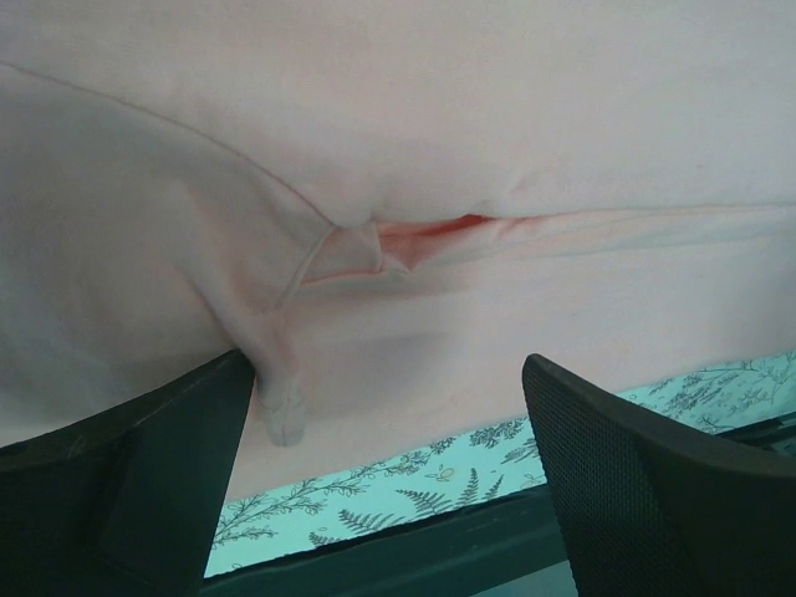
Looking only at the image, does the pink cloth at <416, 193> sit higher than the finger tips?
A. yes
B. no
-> A. yes
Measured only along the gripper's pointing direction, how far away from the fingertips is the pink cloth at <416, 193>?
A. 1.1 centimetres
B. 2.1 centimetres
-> B. 2.1 centimetres
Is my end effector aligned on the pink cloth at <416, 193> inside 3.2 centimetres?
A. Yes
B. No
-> B. No
